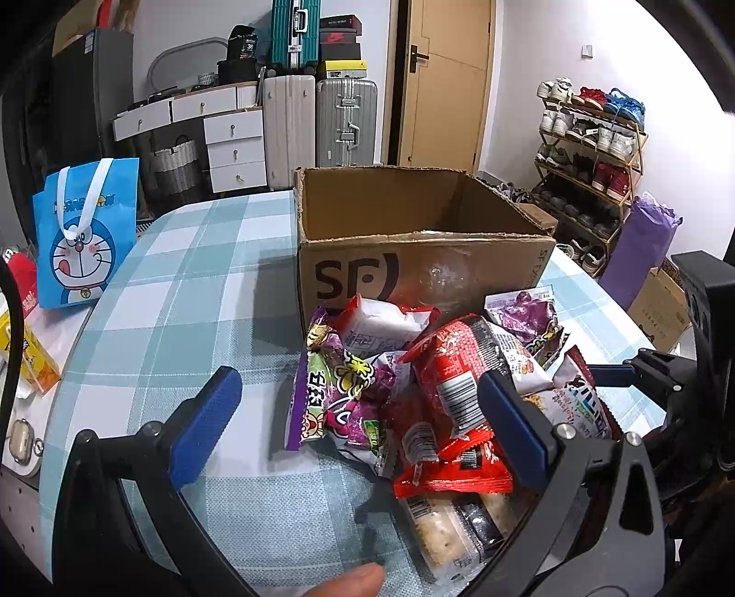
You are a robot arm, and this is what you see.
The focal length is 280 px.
- camera-to-point x=270, y=464 distance: 18.1 centimetres
- camera range to point x=165, y=268: 37.4 centimetres
- distance from camera to point x=306, y=162: 174.0 centimetres
- farther object (point x=331, y=491 | point x=352, y=76): point x=352, y=76
- point x=180, y=243 range from camera: 43.3 centimetres
- point x=258, y=59 z-depth: 131.8 centimetres
- point x=270, y=464 to point x=165, y=268 straight line: 35.1 centimetres
